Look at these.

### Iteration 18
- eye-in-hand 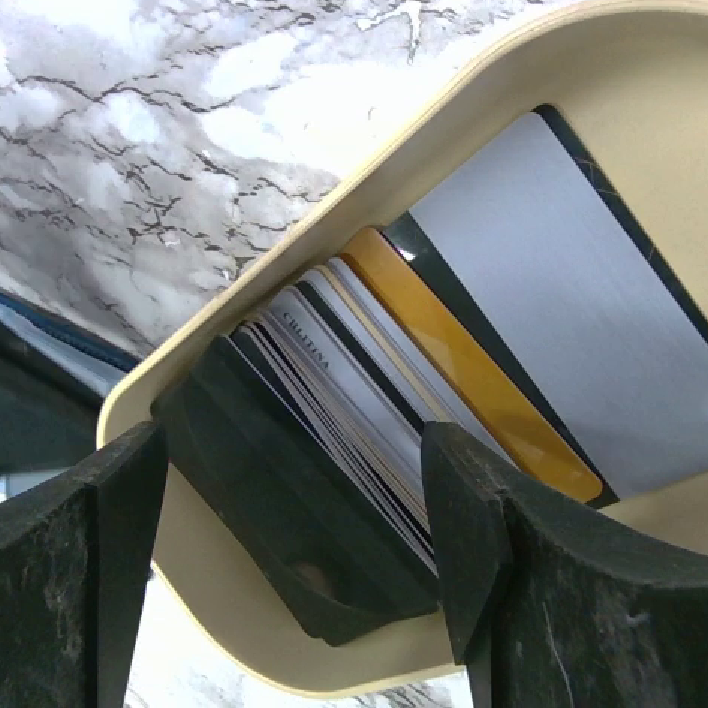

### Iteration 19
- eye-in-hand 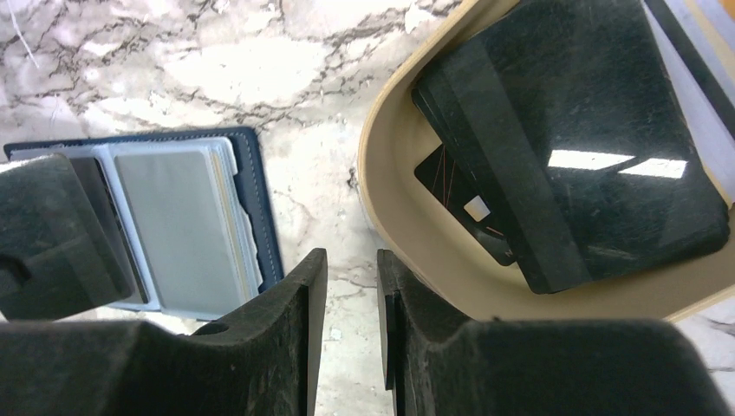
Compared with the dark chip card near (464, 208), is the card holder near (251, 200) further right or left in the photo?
left
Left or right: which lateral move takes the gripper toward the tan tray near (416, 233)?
right
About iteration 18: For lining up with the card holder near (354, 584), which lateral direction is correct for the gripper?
right
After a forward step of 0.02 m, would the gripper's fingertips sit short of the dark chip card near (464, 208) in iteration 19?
no
